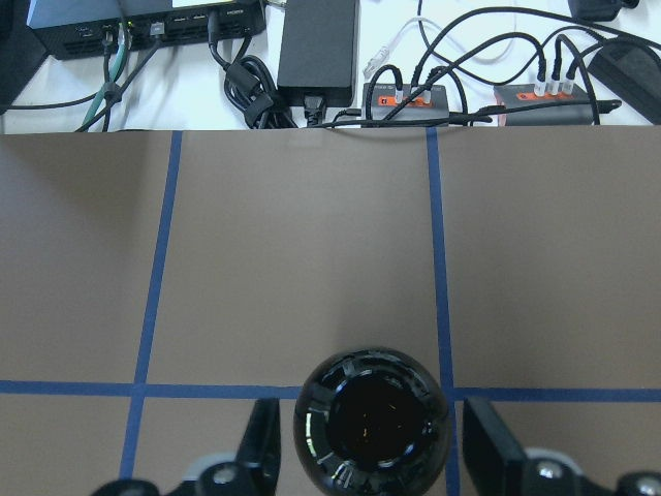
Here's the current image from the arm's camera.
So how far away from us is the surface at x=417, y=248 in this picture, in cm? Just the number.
40.5
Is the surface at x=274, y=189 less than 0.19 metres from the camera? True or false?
False
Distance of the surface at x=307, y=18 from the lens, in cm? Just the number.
55.4
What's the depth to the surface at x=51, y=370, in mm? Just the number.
381
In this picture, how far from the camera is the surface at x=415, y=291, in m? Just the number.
0.392
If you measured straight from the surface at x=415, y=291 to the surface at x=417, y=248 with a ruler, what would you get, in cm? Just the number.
3.8
